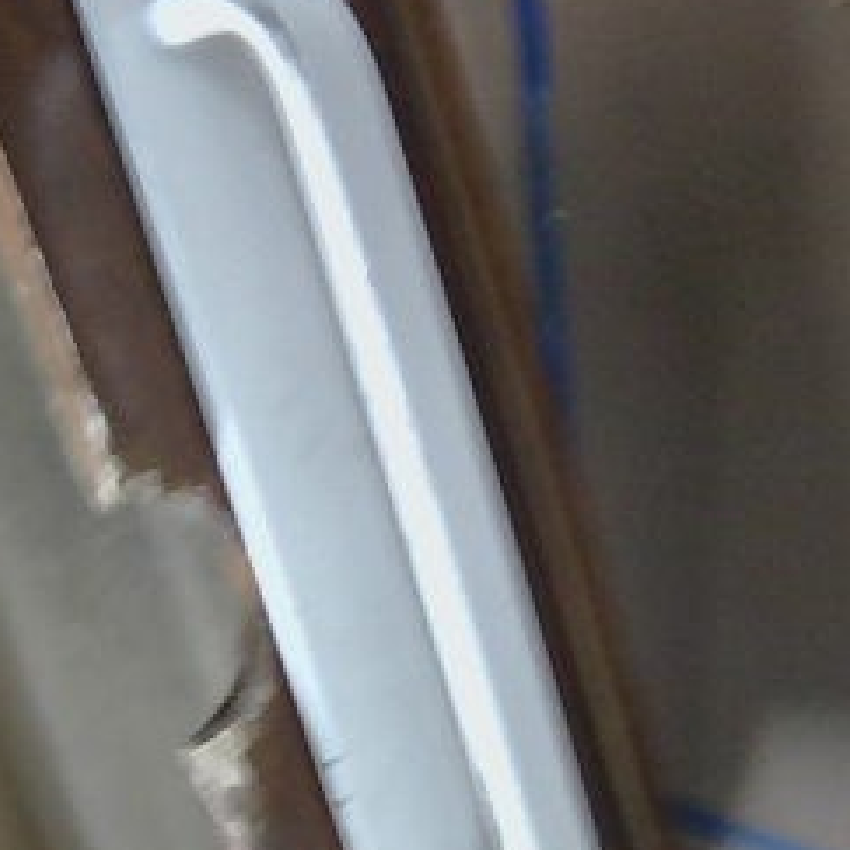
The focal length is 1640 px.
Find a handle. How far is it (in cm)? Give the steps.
Position in the image: (278, 208)
Edges: (227, 489), (478, 411)
Size in pixels = √((478 - 227)² + (489 - 411)²) = 263 px
Real size ≈ 4.1 cm
Distance = focal length × real size / size in pixels = 1640 × 4.1 / 263 = 25.6 cm
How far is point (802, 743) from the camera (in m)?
0.424
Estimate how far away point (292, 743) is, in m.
0.262
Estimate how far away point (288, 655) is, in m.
0.258
